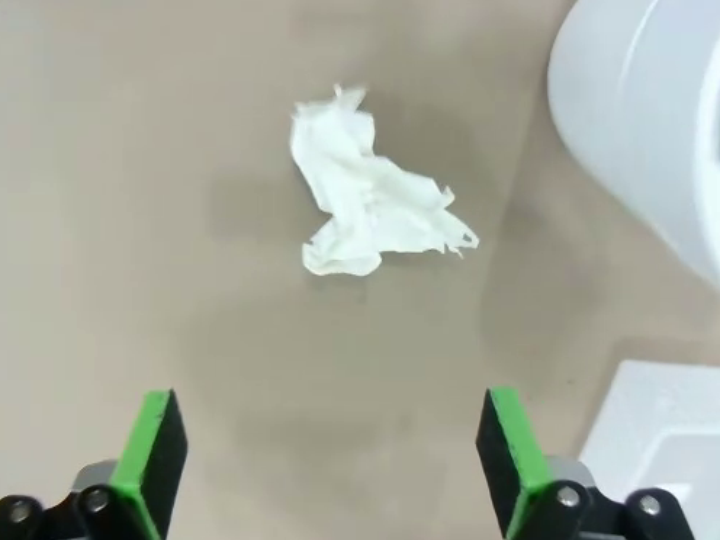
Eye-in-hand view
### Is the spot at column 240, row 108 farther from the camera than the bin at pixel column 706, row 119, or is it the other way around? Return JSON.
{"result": "spot at column 240, row 108"}

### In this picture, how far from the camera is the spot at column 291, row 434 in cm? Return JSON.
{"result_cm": 31.3}

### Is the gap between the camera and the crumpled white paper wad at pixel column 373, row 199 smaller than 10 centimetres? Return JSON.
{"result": false}

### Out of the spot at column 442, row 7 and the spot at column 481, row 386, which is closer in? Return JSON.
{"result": "spot at column 442, row 7"}

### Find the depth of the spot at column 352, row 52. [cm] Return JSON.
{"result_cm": 22.1}

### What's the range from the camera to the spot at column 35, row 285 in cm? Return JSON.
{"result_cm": 28.2}

